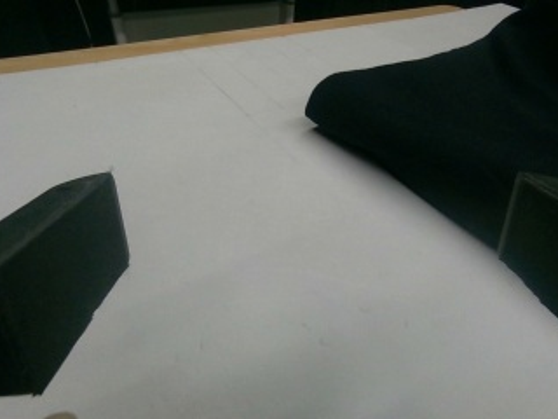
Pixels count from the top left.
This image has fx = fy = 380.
Tell me how far into the scene the garment at x=490, y=114 sits, measured from the camera. Answer in metres. Just the number.
0.268
Along the camera's optical axis, how much farther is the spot at x=515, y=82 than the spot at x=105, y=308, in metres? Just the number.
0.137
closest to cam between the spot at x=424, y=28 and the spot at x=81, y=28?
spot at x=424, y=28
Estimate the camera's range to the spot at x=150, y=98. Answer in metres. Just the number.
0.303
Estimate how far from the lens the spot at x=494, y=116 is. Answer in metres. Just the number.
0.268
Q: distance between the garment at x=490, y=114 and the spot at x=515, y=82, in metres? Just the number.
0.055
The spot at x=138, y=110 — depth, in metres? Just the number.
0.286
